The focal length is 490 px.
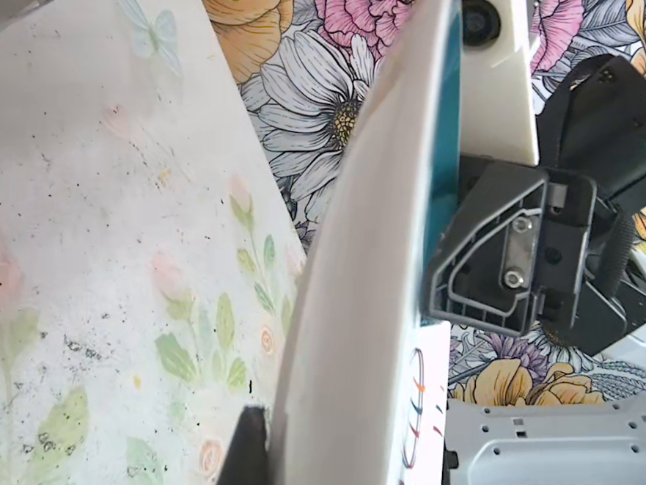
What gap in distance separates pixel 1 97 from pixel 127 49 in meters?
0.169

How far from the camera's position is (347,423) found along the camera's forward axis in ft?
0.221

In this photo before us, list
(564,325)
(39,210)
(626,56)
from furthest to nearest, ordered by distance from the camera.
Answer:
(626,56) > (39,210) > (564,325)

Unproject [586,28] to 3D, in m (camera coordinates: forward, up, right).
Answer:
(0.636, 0.267, 0.345)

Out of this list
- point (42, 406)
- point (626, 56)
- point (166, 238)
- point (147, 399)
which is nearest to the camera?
point (42, 406)

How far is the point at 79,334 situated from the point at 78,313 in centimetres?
1.2

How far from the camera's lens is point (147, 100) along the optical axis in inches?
18.02

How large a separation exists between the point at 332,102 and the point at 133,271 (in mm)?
447

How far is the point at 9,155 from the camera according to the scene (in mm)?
300

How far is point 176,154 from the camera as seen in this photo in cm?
47.9

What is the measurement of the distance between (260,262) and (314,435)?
1.718 feet

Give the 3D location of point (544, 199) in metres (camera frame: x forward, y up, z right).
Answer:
(0.217, 0.019, 0.094)

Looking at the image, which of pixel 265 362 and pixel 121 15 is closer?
pixel 121 15

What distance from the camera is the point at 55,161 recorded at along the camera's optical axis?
1.096 feet

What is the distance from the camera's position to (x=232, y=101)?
0.641 m

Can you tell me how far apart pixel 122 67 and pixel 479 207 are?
0.378 meters

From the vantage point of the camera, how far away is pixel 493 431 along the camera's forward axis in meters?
0.476

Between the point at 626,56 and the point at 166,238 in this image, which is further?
the point at 626,56

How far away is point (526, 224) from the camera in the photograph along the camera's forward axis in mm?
202

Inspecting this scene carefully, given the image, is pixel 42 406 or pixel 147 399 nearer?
pixel 42 406

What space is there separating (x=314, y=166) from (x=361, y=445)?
0.726 meters

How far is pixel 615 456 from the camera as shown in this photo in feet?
1.503

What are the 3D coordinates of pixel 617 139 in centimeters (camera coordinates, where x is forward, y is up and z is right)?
(25.3, 5.0, 14.8)
